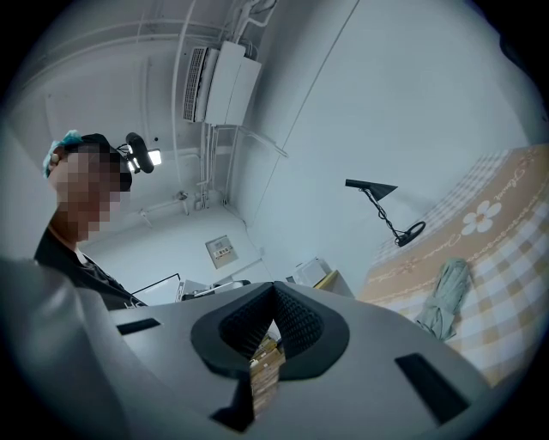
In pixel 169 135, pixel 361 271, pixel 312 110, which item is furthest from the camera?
pixel 169 135

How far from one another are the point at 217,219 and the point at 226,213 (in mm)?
245

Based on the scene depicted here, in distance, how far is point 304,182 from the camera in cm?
132.9

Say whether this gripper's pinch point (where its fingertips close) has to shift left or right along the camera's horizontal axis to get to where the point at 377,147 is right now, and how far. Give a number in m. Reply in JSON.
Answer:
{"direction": "right", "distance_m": 0.759}

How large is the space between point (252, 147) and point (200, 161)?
904 mm

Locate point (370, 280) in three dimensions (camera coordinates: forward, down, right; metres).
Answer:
(0.543, 0.320, 0.494)

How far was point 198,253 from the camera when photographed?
209.1 cm

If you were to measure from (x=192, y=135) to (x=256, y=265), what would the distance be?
2515 millimetres

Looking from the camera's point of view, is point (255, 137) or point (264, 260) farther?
point (264, 260)

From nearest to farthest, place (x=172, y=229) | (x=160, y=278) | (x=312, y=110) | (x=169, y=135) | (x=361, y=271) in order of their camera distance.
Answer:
(x=312, y=110) < (x=361, y=271) < (x=169, y=135) < (x=160, y=278) < (x=172, y=229)

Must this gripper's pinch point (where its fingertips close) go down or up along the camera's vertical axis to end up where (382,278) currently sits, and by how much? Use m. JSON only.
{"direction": "down", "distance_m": 0.228}

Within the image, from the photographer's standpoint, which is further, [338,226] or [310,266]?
[310,266]

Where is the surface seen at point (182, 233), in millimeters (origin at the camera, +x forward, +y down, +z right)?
(2168, 282, -1759)

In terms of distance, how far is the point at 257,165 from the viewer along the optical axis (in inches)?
71.94

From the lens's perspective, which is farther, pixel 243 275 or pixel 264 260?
pixel 264 260

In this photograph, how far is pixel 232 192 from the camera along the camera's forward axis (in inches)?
106.64

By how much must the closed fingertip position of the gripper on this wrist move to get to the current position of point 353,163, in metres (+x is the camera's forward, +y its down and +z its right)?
(0.799, -0.495, 0.647)

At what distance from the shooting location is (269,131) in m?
1.464

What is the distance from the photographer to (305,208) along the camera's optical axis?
1.429 meters

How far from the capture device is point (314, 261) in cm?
137.2

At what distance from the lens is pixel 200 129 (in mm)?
1683

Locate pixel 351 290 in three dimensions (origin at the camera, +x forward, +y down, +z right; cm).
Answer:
(124.1, 82.5, 87.6)

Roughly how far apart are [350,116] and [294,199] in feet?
3.287

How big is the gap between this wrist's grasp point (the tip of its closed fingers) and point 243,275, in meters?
2.348

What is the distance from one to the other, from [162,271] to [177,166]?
1.712m

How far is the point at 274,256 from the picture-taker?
7.293 feet

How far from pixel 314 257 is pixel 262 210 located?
1065 millimetres
